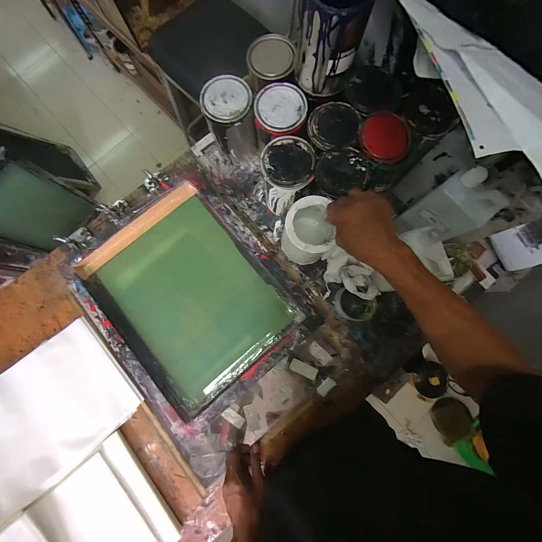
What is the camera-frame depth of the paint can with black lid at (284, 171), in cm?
53.0
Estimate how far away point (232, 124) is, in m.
0.51
